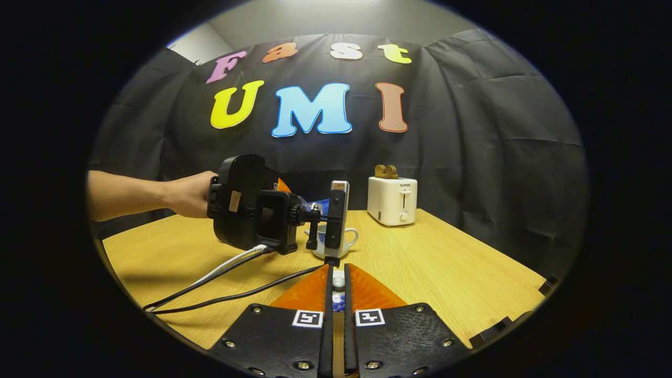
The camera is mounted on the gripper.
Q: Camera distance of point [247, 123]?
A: It's about 634 millimeters away.
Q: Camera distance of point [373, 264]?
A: It's about 294 millimeters away.
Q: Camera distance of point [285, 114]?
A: It's about 642 millimeters away.
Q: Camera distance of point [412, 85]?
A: It's about 654 millimeters away.
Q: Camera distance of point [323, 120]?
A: It's about 659 millimeters away.
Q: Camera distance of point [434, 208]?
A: It's about 707 millimeters away.
